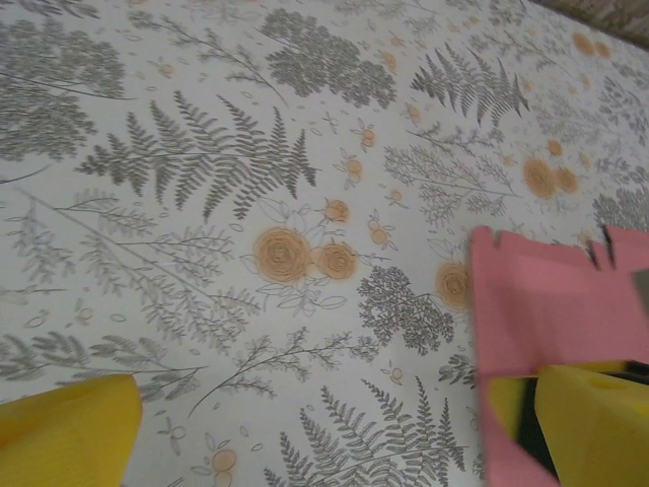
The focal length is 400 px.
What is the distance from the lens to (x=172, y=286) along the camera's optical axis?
24.2 centimetres

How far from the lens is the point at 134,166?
0.255 meters

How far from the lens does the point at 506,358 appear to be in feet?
1.042

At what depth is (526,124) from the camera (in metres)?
0.427

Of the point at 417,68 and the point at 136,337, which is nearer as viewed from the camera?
the point at 136,337

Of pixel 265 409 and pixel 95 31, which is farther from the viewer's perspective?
pixel 95 31

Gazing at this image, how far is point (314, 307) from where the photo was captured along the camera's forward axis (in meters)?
0.272

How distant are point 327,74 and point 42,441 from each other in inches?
13.10

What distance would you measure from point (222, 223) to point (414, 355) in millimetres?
166

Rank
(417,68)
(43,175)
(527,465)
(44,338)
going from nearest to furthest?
(44,338) → (43,175) → (527,465) → (417,68)

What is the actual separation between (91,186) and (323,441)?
21.5cm

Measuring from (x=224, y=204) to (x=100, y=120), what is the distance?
0.096 m

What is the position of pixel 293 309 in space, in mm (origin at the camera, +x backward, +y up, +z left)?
(-265, -44, 23)

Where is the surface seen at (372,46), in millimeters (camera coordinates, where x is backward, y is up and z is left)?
(-373, 188, -42)

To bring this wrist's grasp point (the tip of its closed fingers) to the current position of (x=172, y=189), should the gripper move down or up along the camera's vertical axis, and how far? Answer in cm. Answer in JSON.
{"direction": "up", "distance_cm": 7.1}

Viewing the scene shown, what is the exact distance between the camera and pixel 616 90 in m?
0.523

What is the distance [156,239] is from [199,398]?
0.099 meters

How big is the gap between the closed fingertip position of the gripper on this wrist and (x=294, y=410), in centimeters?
16.9

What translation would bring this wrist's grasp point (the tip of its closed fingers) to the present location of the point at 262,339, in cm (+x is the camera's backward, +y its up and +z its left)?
(-15.8, -2.6, 4.4)

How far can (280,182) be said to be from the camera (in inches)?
11.49

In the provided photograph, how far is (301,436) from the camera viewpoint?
0.242 meters

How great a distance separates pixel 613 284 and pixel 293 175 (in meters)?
0.342

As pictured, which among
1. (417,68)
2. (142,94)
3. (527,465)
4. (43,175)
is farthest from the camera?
(417,68)

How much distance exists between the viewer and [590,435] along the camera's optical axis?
75 mm

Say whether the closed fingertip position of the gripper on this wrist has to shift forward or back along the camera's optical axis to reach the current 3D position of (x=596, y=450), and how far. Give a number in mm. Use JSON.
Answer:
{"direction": "back", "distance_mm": 20}

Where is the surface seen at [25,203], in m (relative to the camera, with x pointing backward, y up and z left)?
(-0.226, 0.024, 0.175)

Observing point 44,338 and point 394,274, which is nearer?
point 44,338
